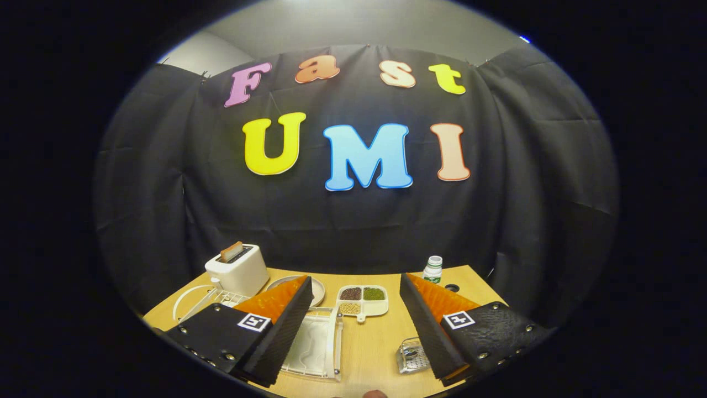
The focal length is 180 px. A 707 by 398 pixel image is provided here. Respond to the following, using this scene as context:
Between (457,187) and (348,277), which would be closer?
(348,277)

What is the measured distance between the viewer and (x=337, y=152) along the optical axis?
67.8 cm

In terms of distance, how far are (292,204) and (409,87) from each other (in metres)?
0.80

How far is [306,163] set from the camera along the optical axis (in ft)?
2.24

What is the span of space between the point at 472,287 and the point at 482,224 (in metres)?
0.38

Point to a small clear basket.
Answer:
(411, 356)

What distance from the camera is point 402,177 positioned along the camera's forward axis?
69.5 cm

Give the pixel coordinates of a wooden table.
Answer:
[375, 342]

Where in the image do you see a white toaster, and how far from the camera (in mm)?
[238, 270], 411 mm

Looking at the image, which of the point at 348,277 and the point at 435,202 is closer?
the point at 348,277

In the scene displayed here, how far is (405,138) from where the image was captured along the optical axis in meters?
0.67

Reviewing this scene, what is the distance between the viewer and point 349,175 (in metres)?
0.69

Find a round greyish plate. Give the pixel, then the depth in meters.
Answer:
(318, 290), 0.519 meters

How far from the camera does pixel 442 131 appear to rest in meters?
0.67

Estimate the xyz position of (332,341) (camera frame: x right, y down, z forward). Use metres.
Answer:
(-0.050, 0.292, 0.246)

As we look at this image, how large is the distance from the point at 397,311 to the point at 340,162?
625 millimetres

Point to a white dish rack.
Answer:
(317, 342)

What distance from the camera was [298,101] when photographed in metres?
0.64

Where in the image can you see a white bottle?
[433, 269]

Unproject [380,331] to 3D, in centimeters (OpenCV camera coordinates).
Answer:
(5.4, 36.0, 34.9)

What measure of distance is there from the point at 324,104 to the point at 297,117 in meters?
0.13

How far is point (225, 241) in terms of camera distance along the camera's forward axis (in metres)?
0.70
